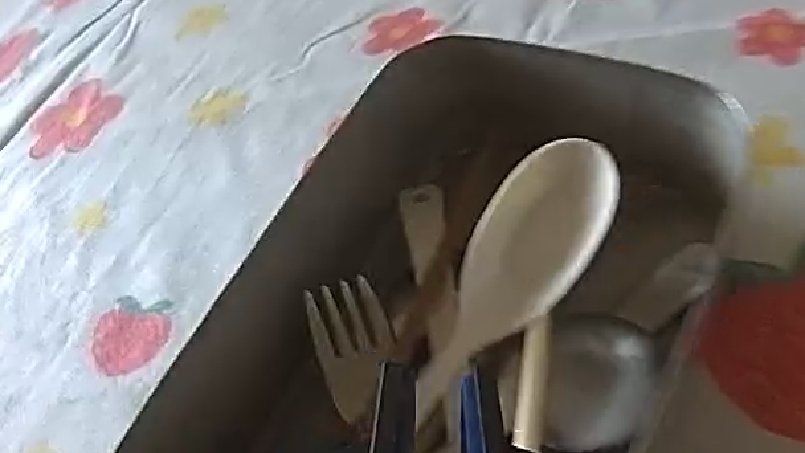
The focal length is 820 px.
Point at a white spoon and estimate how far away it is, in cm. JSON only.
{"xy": [546, 221], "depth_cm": 22.8}
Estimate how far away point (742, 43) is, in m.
0.32
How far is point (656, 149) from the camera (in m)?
0.26
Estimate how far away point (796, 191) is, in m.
0.27
